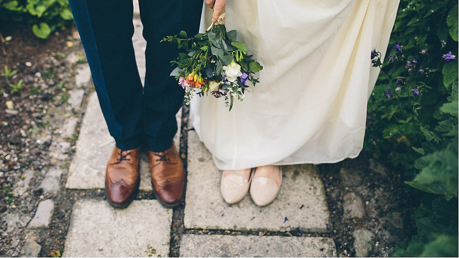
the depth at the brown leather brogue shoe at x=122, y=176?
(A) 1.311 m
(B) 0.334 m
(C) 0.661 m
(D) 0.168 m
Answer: (A) 1.311 m
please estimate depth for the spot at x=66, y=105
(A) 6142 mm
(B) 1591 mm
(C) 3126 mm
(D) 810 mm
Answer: (B) 1591 mm
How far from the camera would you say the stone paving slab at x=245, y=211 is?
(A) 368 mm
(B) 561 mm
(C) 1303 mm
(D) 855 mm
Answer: (C) 1303 mm
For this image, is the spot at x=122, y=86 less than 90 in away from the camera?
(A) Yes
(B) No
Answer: (A) Yes
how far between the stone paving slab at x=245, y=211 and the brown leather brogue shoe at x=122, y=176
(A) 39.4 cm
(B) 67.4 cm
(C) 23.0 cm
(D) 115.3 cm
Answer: (A) 39.4 cm
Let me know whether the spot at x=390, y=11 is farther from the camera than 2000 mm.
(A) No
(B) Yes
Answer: (A) No
